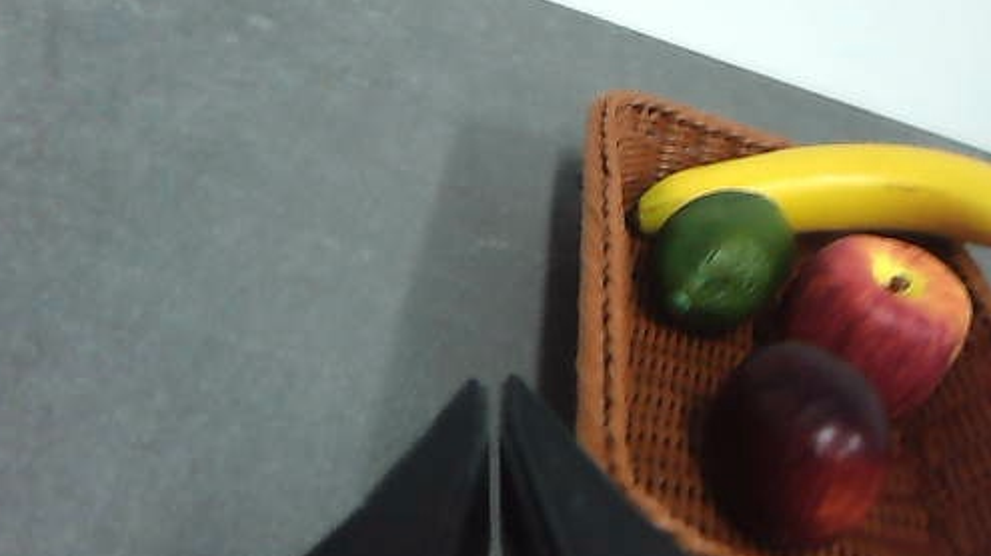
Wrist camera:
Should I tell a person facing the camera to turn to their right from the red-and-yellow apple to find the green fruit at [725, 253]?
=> Yes.
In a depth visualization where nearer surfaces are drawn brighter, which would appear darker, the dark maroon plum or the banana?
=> The banana.
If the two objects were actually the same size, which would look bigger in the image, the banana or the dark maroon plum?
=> The dark maroon plum.
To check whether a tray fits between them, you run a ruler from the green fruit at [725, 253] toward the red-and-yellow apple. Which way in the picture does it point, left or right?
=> Right.
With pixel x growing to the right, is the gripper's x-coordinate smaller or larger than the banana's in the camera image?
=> Smaller.
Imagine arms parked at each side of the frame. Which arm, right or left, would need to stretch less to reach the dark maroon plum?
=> Right.
